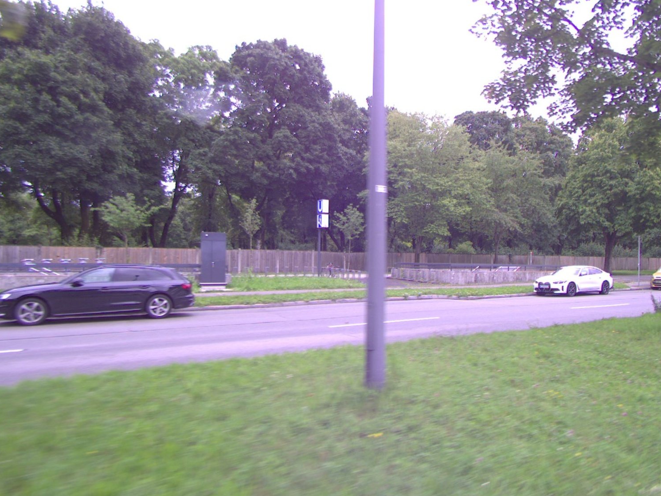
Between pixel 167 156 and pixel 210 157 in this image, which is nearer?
pixel 210 157

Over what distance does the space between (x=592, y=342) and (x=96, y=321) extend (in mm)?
10716

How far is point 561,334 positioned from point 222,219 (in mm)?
50597

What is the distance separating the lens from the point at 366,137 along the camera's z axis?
13.5ft

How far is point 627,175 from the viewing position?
125 ft

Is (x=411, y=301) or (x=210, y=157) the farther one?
(x=210, y=157)

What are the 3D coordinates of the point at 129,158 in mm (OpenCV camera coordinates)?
(-15200, -6568, 34301)

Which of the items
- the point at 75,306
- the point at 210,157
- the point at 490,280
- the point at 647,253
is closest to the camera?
the point at 75,306

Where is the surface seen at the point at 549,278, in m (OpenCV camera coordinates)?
(10.70, 1.44, 20.68)

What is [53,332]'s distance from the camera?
30.3 feet

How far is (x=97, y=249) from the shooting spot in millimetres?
29247

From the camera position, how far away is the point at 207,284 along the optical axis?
1850 centimetres

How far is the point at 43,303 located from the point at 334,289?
9.81 m

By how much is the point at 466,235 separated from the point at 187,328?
50.6 meters

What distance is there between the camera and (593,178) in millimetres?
35783

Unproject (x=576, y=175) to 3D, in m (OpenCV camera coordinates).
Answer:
(21.41, -6.03, 36.78)

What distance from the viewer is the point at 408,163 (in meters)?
34.8

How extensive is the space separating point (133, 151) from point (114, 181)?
266 cm

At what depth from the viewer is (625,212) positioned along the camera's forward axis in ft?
113

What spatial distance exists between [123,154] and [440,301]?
86.3 ft

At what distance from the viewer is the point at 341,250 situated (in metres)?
38.1

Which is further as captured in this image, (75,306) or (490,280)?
(490,280)

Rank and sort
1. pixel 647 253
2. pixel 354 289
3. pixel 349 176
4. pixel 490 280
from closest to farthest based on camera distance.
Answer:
pixel 354 289 → pixel 490 280 → pixel 349 176 → pixel 647 253
